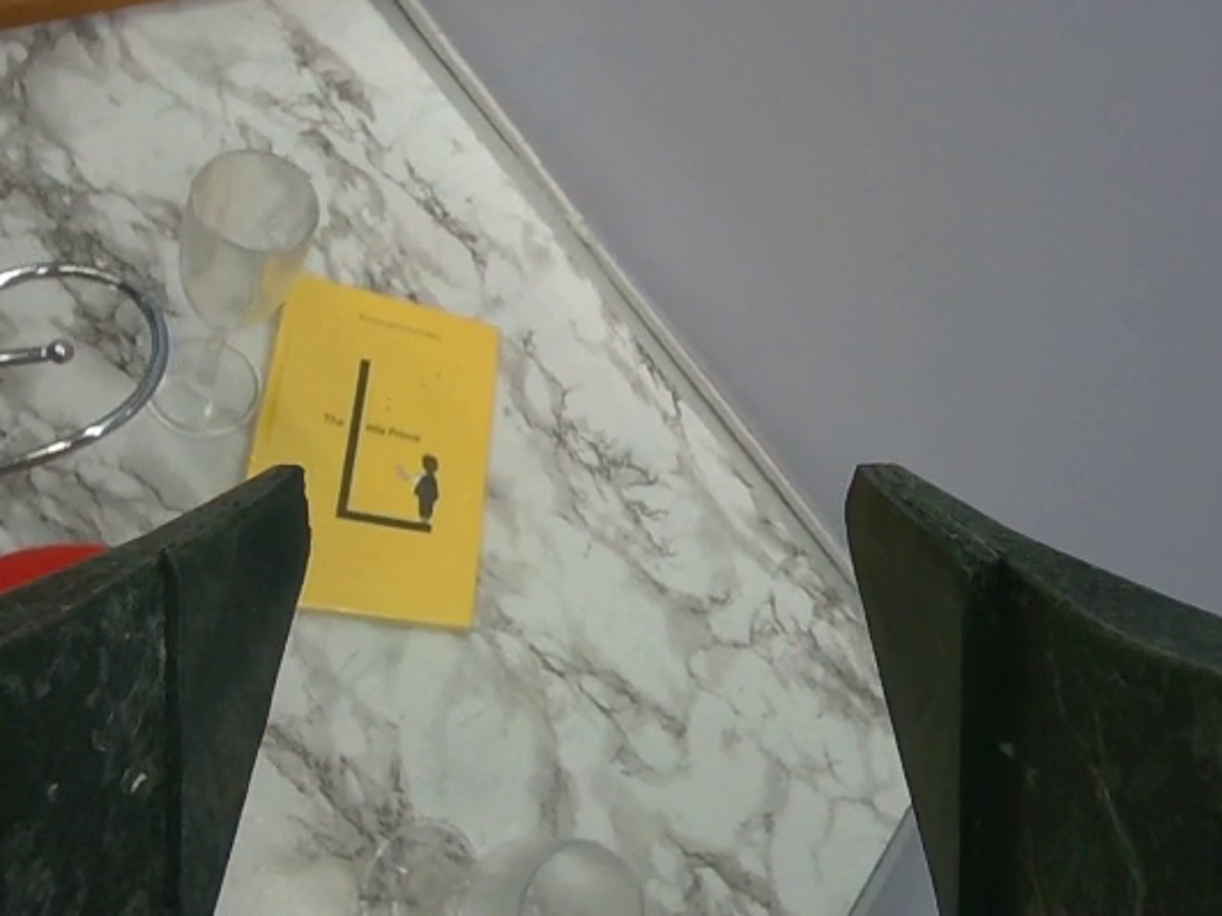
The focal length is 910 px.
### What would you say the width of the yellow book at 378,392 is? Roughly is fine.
I'd say 15 centimetres.

